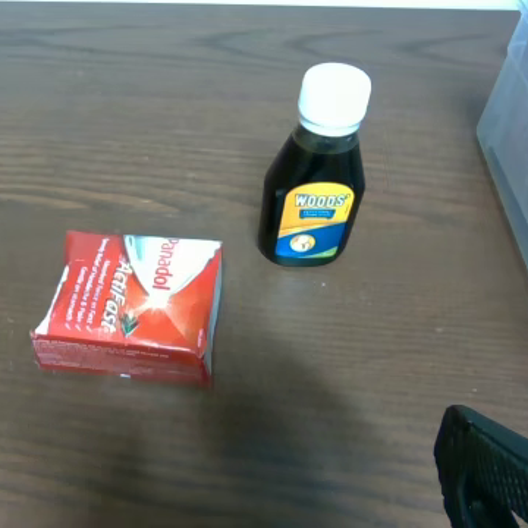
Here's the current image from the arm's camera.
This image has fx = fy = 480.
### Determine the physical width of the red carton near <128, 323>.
Just about 7.8 cm.

